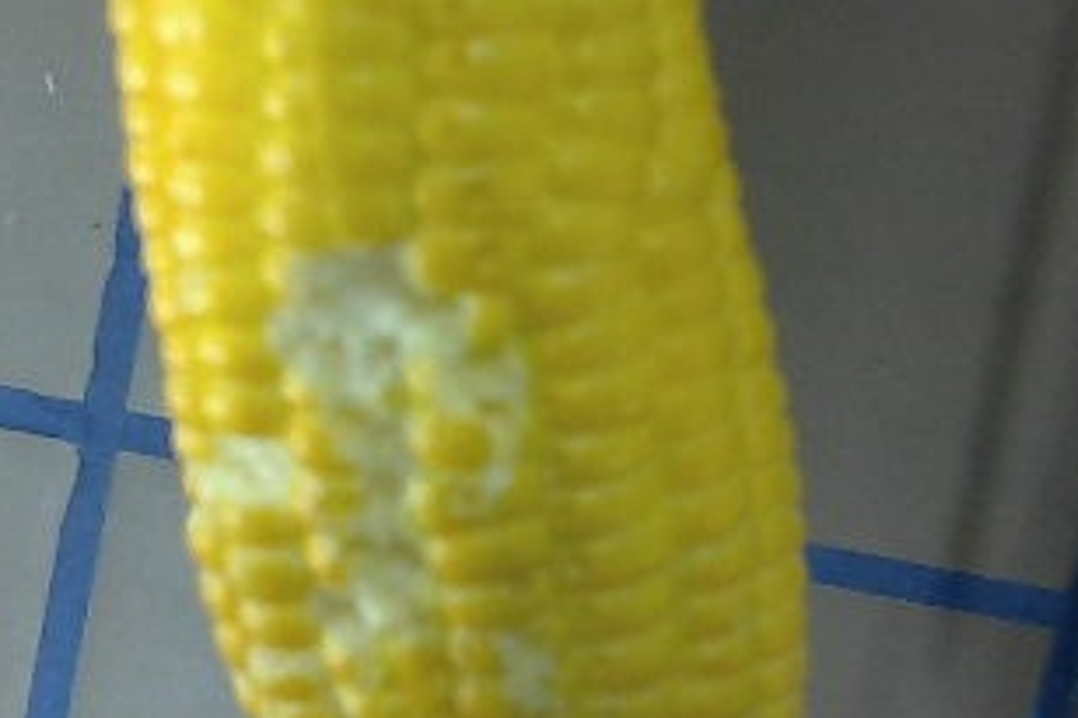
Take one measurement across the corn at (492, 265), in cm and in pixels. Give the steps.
True span ~ 4.5 cm
Endpoints: (154, 321), (745, 224)
Apparent span = sqrt((745 - 154)**2 + (321 - 224)**2) = 599 px
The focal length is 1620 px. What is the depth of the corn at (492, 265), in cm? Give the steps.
Depth = focal length * true span / apparent span = 1620 * 4.5 / 599 = 12.2 cm
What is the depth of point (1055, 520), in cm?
41.4
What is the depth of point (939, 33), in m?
0.384
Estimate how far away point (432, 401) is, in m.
0.115
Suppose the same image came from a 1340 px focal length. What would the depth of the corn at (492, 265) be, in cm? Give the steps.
Depth = focal length * true span / apparent span = 1340 * 4.5 / 599 = 10.1 cm
